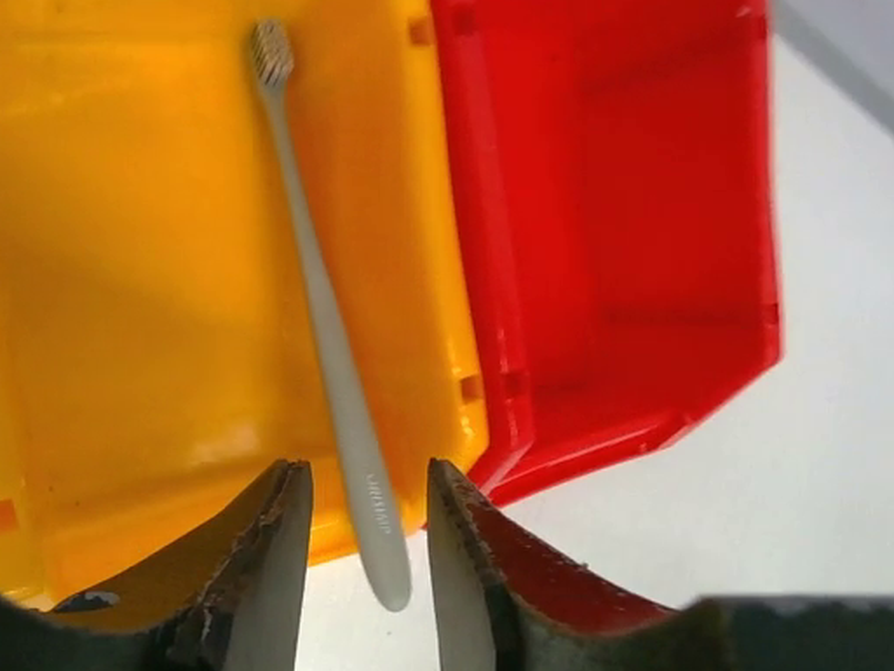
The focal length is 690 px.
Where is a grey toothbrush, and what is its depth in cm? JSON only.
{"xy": [373, 508], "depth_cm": 19.8}
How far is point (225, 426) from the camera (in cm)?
22.4
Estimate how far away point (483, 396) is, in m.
0.18
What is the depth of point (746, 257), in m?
0.23
